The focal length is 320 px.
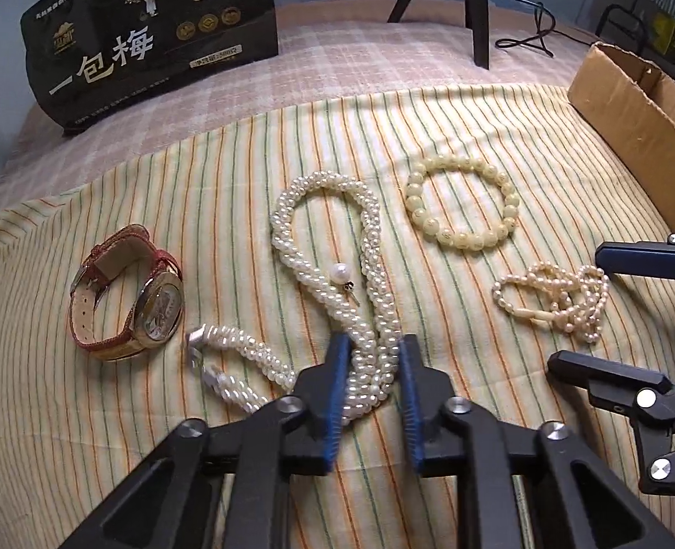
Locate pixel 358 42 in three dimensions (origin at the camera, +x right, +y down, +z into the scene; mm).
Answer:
(14, -211, 239)

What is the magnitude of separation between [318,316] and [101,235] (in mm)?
135

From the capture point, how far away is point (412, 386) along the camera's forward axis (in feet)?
0.29

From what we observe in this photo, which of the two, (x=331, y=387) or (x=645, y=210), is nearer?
(x=331, y=387)

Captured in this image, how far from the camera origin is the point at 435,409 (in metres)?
0.08

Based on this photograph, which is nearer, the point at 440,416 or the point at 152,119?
the point at 440,416

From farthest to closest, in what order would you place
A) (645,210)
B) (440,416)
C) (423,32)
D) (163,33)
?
1. (423,32)
2. (163,33)
3. (645,210)
4. (440,416)

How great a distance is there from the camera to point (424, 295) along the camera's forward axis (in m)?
0.13

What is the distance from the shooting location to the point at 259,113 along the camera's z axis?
18.8 centimetres

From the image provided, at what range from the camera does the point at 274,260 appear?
13.9 cm

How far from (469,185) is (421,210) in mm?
36

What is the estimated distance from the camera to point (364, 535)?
0.09 metres

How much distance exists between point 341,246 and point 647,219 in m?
0.21

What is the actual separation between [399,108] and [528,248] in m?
0.12

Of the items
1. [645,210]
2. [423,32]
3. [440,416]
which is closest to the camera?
[440,416]

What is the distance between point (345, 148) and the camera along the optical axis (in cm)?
16.7

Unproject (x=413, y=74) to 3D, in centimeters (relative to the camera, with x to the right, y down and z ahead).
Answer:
(5.5, -15.3, 20.7)

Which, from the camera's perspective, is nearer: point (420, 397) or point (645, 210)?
point (420, 397)

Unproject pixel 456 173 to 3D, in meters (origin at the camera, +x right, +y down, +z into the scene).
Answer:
(0.063, -0.054, 0.158)

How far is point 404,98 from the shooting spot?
186mm

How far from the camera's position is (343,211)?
149 millimetres

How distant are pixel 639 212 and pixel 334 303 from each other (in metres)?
0.21
